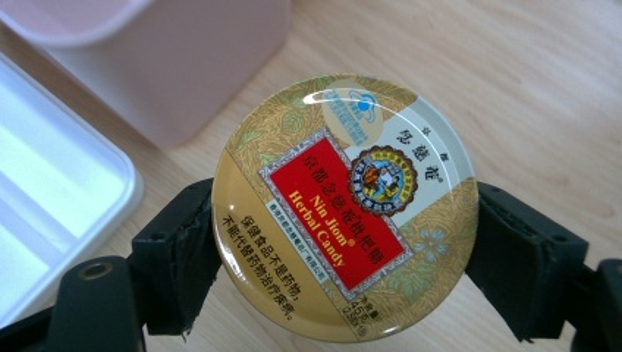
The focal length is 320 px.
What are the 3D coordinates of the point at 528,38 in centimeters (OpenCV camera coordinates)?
(20.2, -12.7, 29.3)

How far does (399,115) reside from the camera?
79 mm

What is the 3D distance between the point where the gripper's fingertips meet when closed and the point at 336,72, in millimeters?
182

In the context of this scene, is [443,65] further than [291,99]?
Yes

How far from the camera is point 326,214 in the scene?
0.253 ft

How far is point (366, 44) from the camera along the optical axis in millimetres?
278

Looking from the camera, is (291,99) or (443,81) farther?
(443,81)

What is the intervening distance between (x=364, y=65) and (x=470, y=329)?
8.62 inches

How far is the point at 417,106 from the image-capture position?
80mm

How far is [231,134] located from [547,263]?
0.220 m

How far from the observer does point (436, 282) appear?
76 mm

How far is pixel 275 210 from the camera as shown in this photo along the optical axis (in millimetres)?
77

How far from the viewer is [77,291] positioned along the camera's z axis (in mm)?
56

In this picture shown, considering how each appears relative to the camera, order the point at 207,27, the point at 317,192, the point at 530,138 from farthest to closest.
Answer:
1. the point at 530,138
2. the point at 207,27
3. the point at 317,192

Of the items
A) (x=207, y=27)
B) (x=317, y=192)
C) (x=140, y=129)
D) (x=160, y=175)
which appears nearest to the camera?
(x=317, y=192)

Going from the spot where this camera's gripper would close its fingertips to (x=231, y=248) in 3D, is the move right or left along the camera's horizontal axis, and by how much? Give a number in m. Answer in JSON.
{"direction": "left", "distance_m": 0.028}

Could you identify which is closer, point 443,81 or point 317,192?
point 317,192

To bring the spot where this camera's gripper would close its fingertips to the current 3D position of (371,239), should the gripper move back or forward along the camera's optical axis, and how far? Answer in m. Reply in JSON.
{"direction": "back", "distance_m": 0.036}

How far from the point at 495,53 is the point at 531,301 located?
286 millimetres

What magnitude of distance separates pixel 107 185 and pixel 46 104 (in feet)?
0.269

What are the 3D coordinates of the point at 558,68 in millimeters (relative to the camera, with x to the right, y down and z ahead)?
(224, -97, 287)

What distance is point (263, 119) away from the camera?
8.0 centimetres

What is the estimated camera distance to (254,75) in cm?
26.1

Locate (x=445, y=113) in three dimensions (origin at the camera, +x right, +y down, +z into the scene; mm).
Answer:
(113, -52, 266)

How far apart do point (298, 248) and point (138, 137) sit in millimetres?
213

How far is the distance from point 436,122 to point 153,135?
197 millimetres

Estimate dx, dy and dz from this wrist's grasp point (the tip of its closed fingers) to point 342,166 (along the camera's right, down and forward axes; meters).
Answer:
(-0.001, -0.009, -0.034)
